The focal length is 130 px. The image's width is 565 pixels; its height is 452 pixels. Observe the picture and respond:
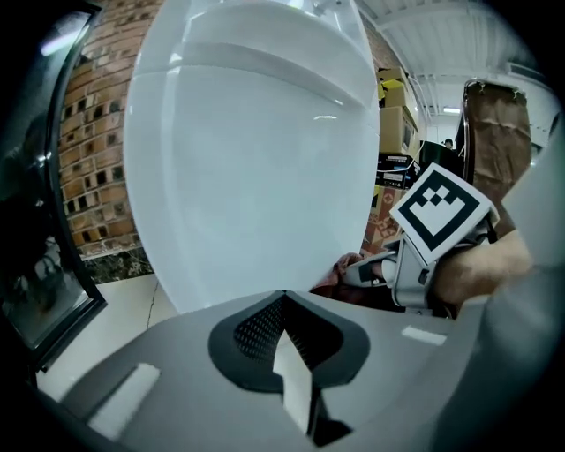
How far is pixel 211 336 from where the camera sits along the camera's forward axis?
0.151 feet

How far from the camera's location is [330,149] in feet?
0.38

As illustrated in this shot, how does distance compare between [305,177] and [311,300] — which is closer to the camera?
[311,300]

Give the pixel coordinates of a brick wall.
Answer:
[94, 168]

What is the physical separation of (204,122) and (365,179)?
0.20m

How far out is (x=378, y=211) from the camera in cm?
43.6

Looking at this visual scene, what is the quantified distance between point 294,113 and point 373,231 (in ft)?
1.74

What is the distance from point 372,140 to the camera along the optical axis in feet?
0.49

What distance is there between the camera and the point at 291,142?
94 mm

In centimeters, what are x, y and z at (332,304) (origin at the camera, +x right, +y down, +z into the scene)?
(3.4, 5.3, 7.8)

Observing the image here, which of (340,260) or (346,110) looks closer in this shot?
(346,110)

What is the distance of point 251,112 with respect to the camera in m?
0.07

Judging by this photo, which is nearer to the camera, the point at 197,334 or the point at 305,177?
the point at 197,334

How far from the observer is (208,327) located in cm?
5.2

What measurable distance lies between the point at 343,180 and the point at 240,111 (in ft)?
0.41

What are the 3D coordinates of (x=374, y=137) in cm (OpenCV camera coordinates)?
(13.7, -12.9, 15.2)

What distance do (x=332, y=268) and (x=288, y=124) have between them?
0.658ft

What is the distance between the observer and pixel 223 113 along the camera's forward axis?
0.06 m
